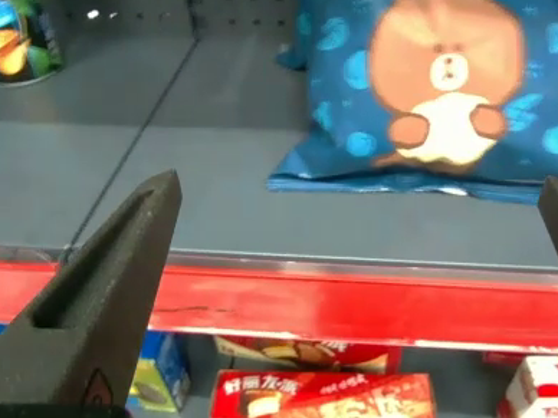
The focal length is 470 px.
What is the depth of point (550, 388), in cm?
50.7
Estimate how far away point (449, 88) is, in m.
0.258
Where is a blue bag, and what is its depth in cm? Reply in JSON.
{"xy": [442, 49], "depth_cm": 25.3}
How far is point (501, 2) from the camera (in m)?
0.254
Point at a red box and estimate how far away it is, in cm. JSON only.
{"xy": [279, 410], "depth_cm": 51.3}
